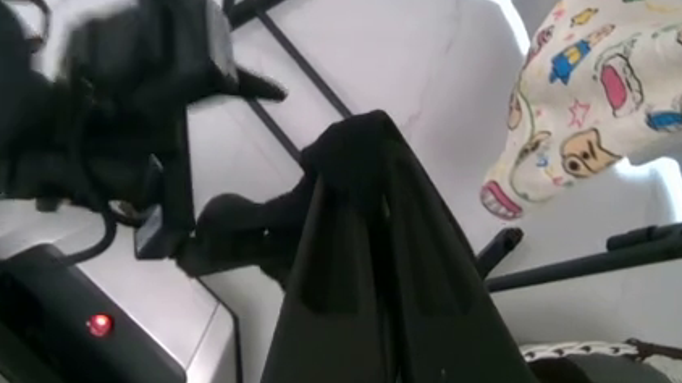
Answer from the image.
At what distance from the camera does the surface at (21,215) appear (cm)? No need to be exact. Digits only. 65
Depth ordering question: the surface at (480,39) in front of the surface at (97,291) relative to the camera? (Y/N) N.
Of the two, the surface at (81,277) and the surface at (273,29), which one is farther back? surface at (273,29)
